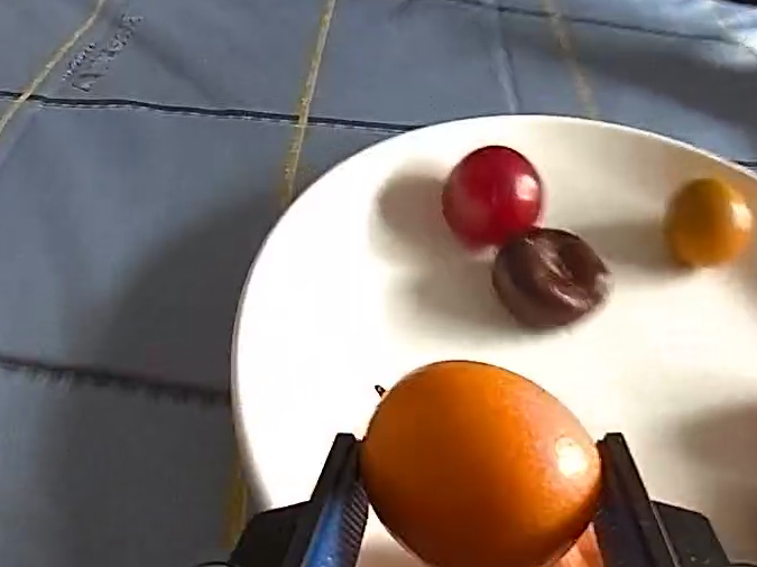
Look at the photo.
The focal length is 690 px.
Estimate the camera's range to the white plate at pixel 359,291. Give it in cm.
About 23.2 cm.
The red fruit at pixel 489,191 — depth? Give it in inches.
About 9.8 in.
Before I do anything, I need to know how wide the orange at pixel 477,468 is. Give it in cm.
About 3.8 cm.
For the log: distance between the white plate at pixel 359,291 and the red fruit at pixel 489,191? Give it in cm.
About 6.0 cm.
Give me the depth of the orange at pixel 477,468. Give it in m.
About 0.099 m.
